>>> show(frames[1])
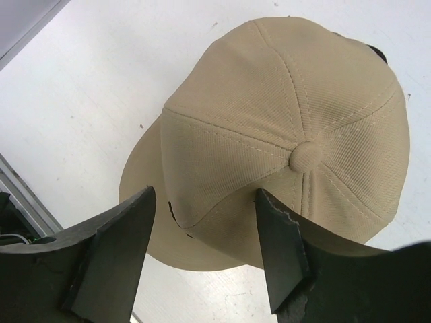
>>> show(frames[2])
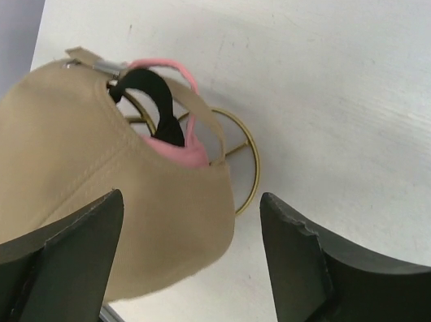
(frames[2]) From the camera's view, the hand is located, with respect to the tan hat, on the right.
